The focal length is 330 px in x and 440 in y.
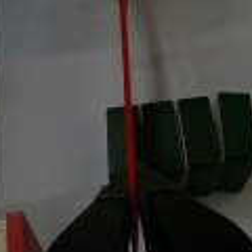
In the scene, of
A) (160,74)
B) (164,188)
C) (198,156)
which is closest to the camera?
(164,188)

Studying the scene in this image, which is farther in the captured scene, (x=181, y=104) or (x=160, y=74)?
(x=160, y=74)

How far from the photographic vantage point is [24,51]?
0.283 m

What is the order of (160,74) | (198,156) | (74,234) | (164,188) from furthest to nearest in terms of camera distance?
(160,74), (198,156), (164,188), (74,234)

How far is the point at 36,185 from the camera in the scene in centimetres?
23.0

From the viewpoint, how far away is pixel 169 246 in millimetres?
85

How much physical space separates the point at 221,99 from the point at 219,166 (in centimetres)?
3.3

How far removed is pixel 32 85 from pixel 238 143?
166 millimetres

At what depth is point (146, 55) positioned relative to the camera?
27.2cm

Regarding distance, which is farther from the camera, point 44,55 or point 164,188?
point 44,55

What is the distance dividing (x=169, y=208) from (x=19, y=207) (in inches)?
6.05

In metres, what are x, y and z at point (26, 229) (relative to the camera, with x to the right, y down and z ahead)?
(-0.041, 0.032, 0.132)

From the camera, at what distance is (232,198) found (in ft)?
0.712

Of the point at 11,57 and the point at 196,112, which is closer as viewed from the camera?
the point at 196,112

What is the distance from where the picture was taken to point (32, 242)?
14.1 centimetres

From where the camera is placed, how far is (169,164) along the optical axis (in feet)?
0.616

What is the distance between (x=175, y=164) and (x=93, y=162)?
7.0 cm

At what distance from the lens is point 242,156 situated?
0.609 feet

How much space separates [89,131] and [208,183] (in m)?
0.094

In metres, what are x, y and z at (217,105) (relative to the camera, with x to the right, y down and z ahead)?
(0.057, -0.009, 0.204)

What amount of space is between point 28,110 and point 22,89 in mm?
18

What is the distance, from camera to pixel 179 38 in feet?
0.909

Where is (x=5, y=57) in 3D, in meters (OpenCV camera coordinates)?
(-0.105, -0.044, 0.282)
